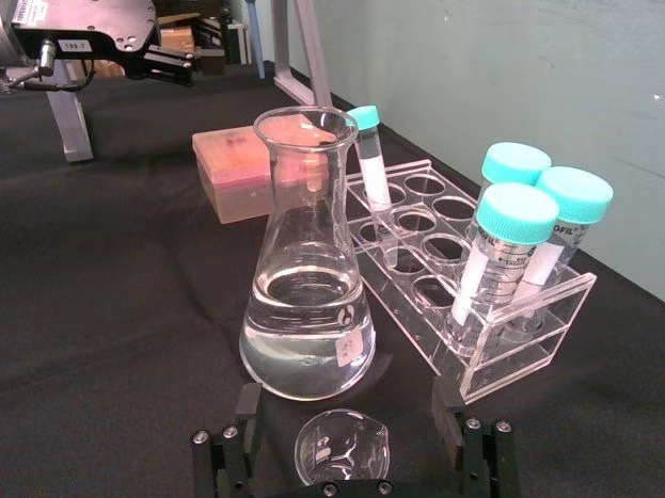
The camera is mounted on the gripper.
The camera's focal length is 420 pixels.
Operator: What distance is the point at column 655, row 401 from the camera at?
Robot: Approx. 25.2cm.
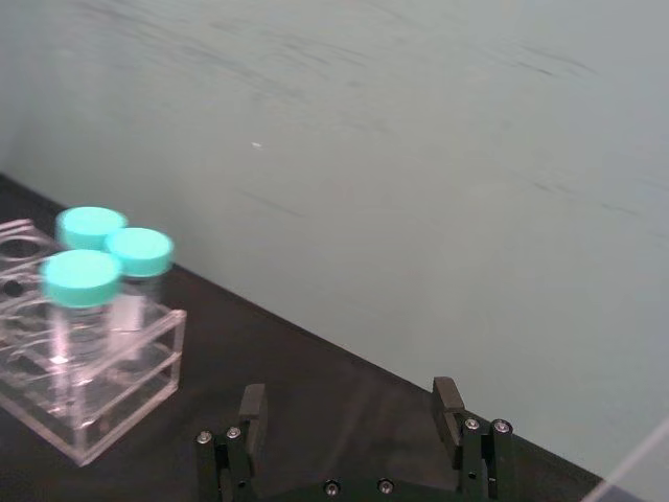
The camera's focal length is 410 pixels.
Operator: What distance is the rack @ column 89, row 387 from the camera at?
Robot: Approx. 22.7cm.
